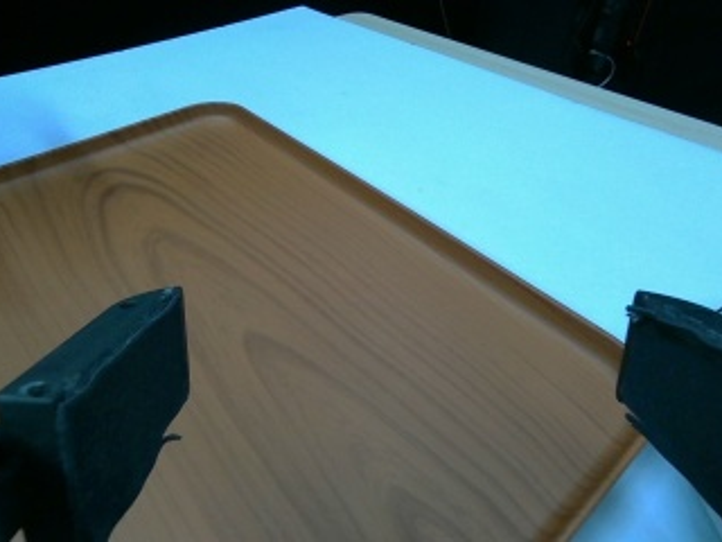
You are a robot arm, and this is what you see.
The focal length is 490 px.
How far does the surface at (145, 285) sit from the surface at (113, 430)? I get 21.1 cm.
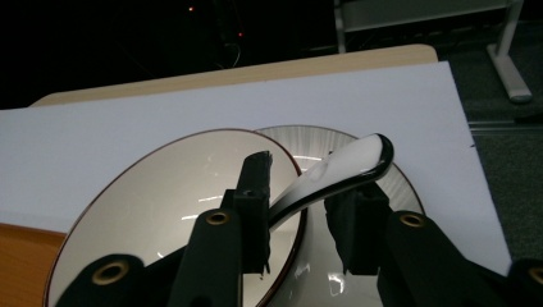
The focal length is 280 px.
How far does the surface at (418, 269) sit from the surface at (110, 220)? I get 14.4 cm.
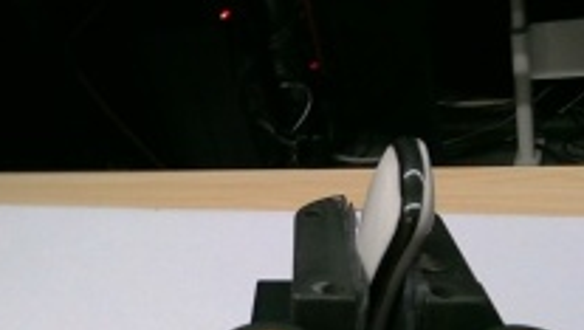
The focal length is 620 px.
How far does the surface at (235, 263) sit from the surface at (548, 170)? I get 24.0 cm.
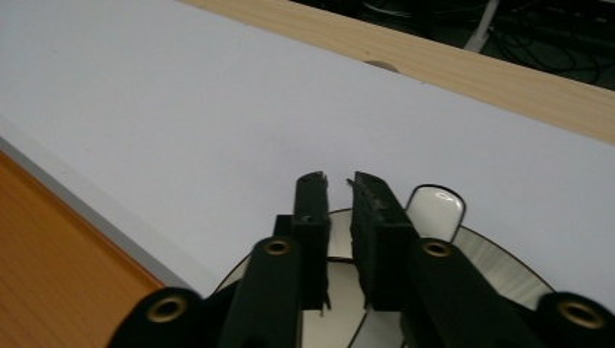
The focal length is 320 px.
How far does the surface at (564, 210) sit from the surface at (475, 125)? I get 8.1 cm.
